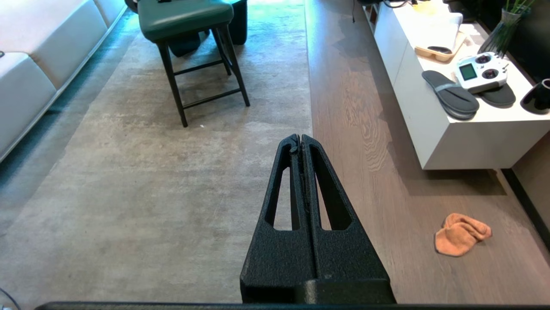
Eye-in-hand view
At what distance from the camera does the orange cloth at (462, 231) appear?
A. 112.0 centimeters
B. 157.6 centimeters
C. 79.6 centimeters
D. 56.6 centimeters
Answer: A.
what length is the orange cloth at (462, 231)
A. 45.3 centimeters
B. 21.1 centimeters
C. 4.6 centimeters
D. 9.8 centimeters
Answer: B.
